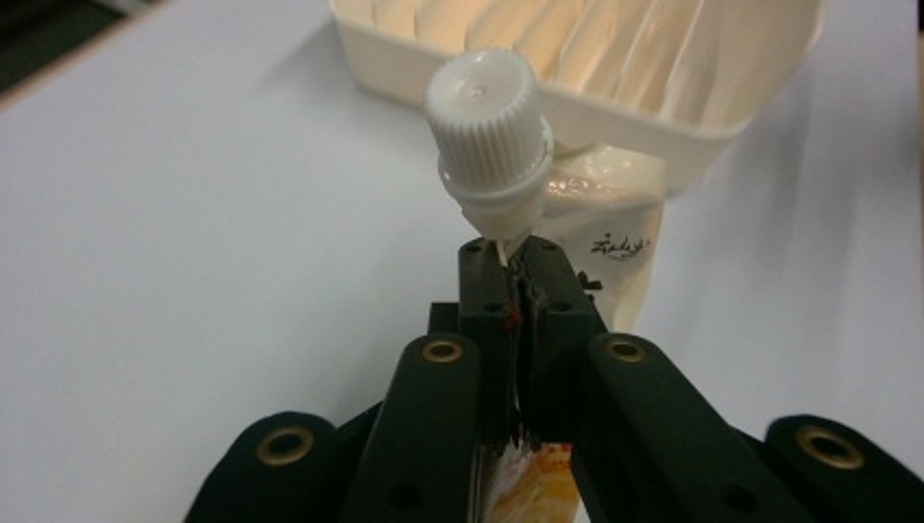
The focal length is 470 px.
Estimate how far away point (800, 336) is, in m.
0.209
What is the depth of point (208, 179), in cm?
25.4
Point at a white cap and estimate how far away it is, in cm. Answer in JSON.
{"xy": [491, 134], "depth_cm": 7.7}
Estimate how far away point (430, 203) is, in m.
0.248
